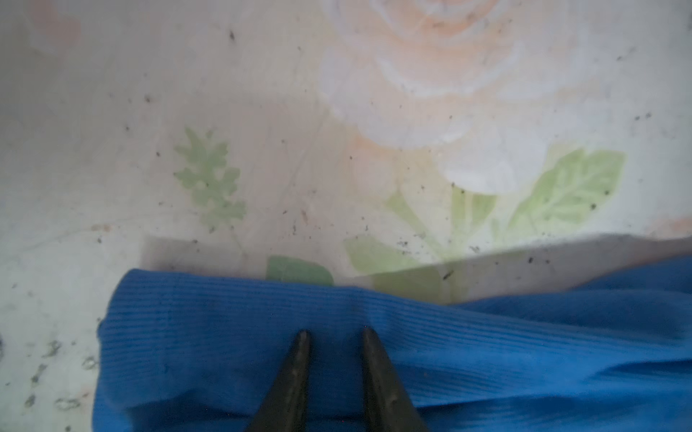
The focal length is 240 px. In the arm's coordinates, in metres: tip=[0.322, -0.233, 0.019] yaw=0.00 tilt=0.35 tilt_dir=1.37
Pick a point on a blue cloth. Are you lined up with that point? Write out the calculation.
Blue cloth: at (580, 359)
Going straight down, the gripper lands at: (335, 348)
Error right in the picture ≈ 0.087 m
Error up in the picture ≈ 0.001 m
Picture right, in the arm's axes = (cos(yaw), sin(yaw)) = (cos(0.00), sin(0.00)) = (1.000, 0.000)
Picture up, in the arm's axes = (-sin(yaw), cos(yaw)) = (0.000, 1.000)
Move = error right · picture right + error up · picture up = 0.087 · (1.000, 0.000) + 0.001 · (0.000, 1.000) = (0.087, 0.001) m
Target = tip + move = (0.322, -0.233) + (0.087, 0.001) = (0.409, -0.232) m
Distance to move = √(0.087² + 0.001²) = 0.087 m
Lined up (within 0.02 m)? 0.087 ≥ 0.02, so no
